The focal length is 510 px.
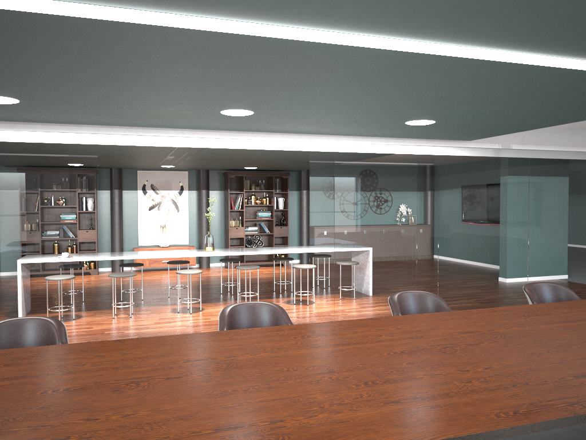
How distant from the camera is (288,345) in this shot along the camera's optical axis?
2.32 m

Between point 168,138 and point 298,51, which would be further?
point 168,138

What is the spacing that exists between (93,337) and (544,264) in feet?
17.0

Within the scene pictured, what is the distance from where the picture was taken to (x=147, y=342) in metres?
2.37

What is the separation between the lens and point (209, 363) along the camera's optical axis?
81.0 inches

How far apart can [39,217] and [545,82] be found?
401cm

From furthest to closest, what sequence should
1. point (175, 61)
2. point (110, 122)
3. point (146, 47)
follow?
point (110, 122) > point (175, 61) > point (146, 47)

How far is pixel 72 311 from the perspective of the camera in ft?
14.8

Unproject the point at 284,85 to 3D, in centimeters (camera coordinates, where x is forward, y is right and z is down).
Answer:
(294, -5, -78)

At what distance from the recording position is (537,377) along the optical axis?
1.88 metres

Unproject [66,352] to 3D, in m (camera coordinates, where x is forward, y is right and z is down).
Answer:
(2.21, -0.99, 0.58)

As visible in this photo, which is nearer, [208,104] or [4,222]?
[208,104]

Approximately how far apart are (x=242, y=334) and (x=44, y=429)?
1.15m

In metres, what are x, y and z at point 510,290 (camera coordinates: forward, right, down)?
(6.06, 2.59, 0.84)

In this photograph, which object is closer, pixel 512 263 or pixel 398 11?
pixel 398 11

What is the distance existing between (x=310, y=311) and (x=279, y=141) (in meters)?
1.77

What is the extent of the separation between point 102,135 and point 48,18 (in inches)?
110

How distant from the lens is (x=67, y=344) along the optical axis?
7.71 ft

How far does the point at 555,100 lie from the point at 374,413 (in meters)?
2.76

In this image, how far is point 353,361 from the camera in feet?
6.83

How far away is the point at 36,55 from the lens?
2328 millimetres

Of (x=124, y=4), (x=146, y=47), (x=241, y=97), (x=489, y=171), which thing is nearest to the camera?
(x=124, y=4)

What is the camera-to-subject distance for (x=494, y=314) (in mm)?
2939
